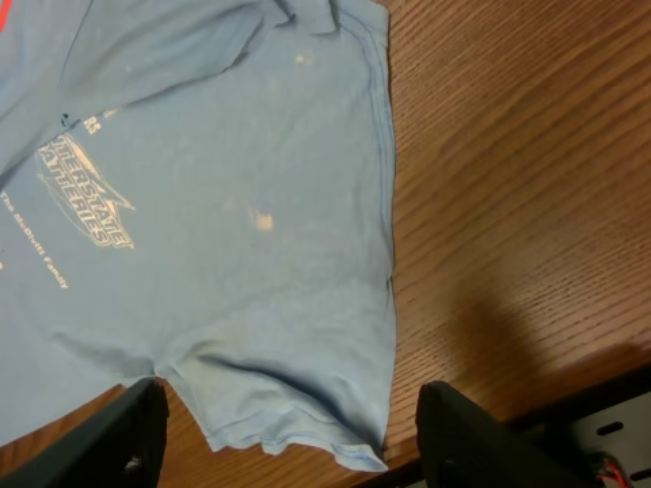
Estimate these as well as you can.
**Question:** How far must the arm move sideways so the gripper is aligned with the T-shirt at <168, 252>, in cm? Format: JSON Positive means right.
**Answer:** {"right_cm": -10.0}

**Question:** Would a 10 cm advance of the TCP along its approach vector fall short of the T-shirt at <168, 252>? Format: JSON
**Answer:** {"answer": true}

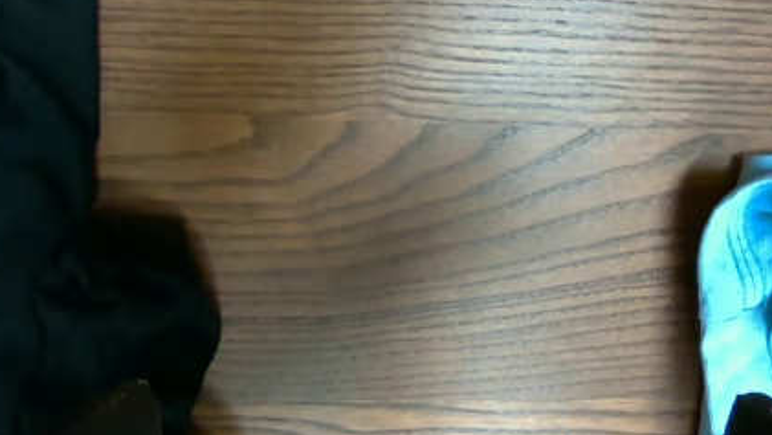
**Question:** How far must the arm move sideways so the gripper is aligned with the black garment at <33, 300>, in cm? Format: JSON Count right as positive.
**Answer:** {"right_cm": -14.3}

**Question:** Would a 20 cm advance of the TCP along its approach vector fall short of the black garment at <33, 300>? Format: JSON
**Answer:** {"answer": false}

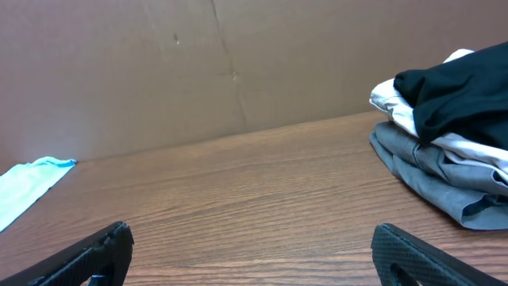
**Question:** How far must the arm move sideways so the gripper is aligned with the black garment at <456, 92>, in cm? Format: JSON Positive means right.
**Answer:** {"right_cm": 25.7}

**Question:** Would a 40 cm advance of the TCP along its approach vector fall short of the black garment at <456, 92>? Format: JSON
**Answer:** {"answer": false}

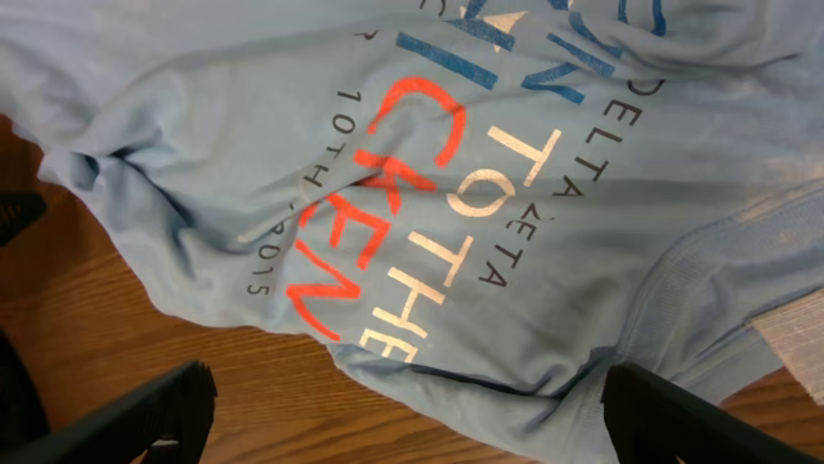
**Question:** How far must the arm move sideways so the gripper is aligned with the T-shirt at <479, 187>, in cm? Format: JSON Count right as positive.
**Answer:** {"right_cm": 3.7}

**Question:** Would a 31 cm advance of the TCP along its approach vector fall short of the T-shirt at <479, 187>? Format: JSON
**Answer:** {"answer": false}

